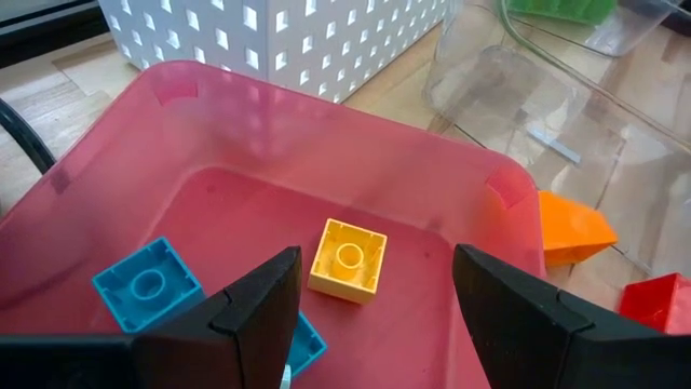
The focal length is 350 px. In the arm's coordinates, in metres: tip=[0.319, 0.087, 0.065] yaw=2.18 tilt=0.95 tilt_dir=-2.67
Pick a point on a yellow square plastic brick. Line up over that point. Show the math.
Yellow square plastic brick: pixel (347, 266)
Spot straight below the gripper: (340, 323)
Offset right in the image ≈ -0.001 m
Offset up in the image ≈ 0.020 m
Image right, in the arm's axes = (cos(yaw), sin(yaw)) = (cos(2.18), sin(2.18)) = (-0.572, 0.820)
Image up, in the arm's axes = (-sin(yaw), cos(yaw)) = (-0.820, -0.572)
Move = offset right × image right + offset up × image up = -0.001 × (-0.572, 0.820) + 0.020 × (-0.820, -0.572) = (-0.016, -0.012) m
Goal = tip + move = (0.319, 0.087) + (-0.016, -0.012) = (0.303, 0.075) m
Length of the move = √((-0.016)² + (-0.012)²) = 0.02000 m
Lined up before moving (within 0.02 m)? 0.02000 ≥ 0.02, so no
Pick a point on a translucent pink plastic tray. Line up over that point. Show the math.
Translucent pink plastic tray: pixel (219, 162)
Spot straight below the gripper: (340, 323)
Offset right in the image ≈ -0.075 m
Offset up in the image ≈ 0.090 m
Image right, in the arm's axes = (cos(yaw), sin(yaw)) = (cos(2.18), sin(2.18)) = (-0.572, 0.820)
Image up, in the arm's axes = (-sin(yaw), cos(yaw)) = (-0.820, -0.572)
Move = offset right × image right + offset up × image up = -0.075 × (-0.572, 0.820) + 0.090 × (-0.820, -0.572) = (-0.031, -0.113) m
Goal = tip + move = (0.319, 0.087) + (-0.031, -0.113) = (0.288, -0.026) m
Length of the move = √((-0.031)² + (-0.113)²) = 0.117 m
Lined up before moving (within 0.02 m)? 0.117 ≥ 0.02, so no
